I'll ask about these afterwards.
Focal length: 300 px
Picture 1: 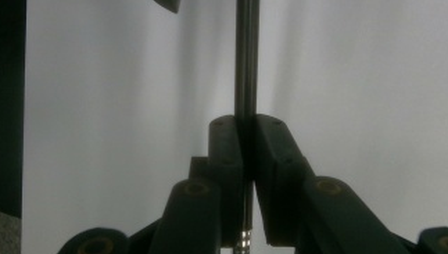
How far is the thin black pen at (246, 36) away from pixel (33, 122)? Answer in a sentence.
They're about 145 mm apart.
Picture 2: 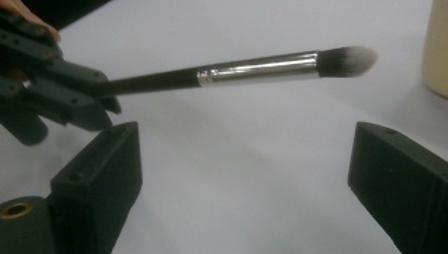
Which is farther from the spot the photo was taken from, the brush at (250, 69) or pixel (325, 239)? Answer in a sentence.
I think pixel (325, 239).
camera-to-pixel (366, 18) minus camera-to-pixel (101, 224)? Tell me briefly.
About 216 mm further away.
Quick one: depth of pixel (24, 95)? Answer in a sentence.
It's about 148 mm away.
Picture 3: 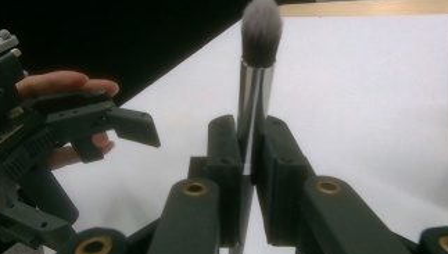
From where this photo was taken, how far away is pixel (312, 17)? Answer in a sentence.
It's about 503 mm away.
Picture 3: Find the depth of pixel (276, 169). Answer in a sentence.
That's 75 mm.
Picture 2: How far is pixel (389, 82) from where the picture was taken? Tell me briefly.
Roughly 224 mm.
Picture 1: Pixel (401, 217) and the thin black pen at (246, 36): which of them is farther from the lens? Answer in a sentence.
I'd go with pixel (401, 217).
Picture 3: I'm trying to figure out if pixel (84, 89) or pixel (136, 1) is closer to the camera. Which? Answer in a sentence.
Pixel (84, 89) is closer.
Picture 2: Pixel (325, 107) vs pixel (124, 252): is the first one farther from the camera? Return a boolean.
true
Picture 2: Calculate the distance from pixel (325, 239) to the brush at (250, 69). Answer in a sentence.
It's about 117 mm.
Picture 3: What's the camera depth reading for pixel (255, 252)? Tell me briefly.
223 mm or so.
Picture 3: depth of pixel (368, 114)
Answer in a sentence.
I'd say 286 mm.
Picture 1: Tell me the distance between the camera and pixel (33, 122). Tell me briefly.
172 mm, roughly.
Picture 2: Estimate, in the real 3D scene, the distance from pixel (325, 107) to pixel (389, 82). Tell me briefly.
Around 51 mm.
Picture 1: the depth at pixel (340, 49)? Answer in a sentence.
That's 172 mm.
